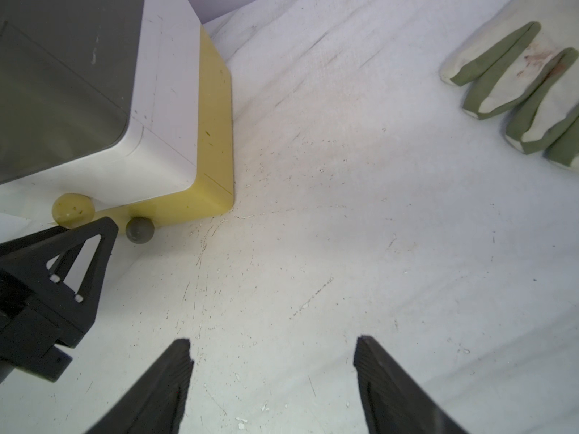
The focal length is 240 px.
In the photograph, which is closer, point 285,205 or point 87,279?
point 87,279

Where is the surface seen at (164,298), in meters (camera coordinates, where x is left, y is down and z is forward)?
(0.145, 0.088, 0.273)

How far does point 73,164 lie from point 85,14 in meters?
0.083

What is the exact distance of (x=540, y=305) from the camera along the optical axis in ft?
0.640

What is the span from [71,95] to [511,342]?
31.6 cm

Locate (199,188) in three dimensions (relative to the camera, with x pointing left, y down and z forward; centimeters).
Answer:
(8.3, -2.4, 21.5)

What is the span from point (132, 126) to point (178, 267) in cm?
17.5

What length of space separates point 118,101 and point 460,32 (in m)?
0.327

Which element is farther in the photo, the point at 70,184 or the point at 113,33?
the point at 70,184

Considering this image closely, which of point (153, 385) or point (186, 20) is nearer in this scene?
point (153, 385)

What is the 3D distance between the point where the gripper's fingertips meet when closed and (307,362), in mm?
147

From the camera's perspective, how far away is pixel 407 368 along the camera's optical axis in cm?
20.4

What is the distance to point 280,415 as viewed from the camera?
0.216 metres

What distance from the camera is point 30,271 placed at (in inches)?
5.23

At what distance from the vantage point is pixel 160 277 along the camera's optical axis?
28.1 centimetres

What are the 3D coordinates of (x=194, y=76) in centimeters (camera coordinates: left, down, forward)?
(9.4, -12.9, 23.0)

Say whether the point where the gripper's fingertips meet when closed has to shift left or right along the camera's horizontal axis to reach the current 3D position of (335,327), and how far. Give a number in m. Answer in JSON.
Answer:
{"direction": "right", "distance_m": 0.047}

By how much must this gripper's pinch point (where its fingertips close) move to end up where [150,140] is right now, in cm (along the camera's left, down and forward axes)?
(8.9, -9.8, 6.4)

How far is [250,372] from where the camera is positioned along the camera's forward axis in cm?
23.1

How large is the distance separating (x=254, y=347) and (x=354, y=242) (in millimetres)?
134

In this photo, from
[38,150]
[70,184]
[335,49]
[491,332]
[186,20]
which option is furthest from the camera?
[335,49]

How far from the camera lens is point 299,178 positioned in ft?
0.880

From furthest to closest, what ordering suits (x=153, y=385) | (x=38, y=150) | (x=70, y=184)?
(x=70, y=184) > (x=38, y=150) > (x=153, y=385)

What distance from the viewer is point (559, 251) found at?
0.200 m

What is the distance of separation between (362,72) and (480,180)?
15.9 centimetres

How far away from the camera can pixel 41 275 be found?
137 millimetres

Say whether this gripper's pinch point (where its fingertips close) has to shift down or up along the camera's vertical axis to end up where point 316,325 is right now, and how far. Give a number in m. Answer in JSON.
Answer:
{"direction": "down", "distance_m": 0.044}
